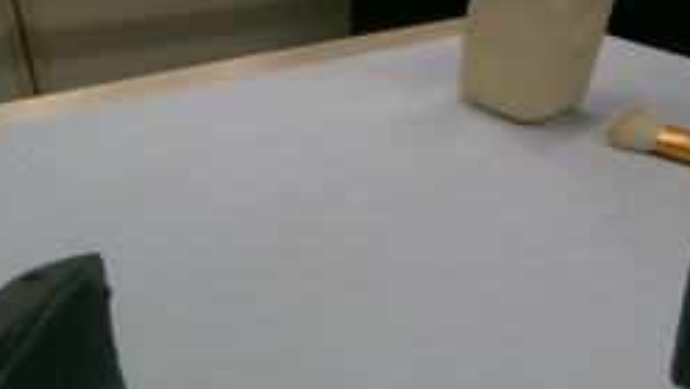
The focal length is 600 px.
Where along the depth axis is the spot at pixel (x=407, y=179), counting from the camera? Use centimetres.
The estimated depth of the spot at pixel (x=407, y=179) from the camera is 36.7 cm.
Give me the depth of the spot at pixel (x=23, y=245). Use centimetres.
The estimated depth of the spot at pixel (x=23, y=245) from the camera is 28.5 cm.
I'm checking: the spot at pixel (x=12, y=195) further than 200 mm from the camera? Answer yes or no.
yes
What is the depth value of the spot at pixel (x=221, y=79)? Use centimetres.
The estimated depth of the spot at pixel (x=221, y=79) from the camera is 52.0 cm.
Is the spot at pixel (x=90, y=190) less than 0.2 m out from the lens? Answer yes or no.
no
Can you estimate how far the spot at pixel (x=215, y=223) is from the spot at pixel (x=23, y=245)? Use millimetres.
The actual distance between the spot at pixel (x=23, y=245) and the spot at pixel (x=215, y=223) is close to 92 mm.
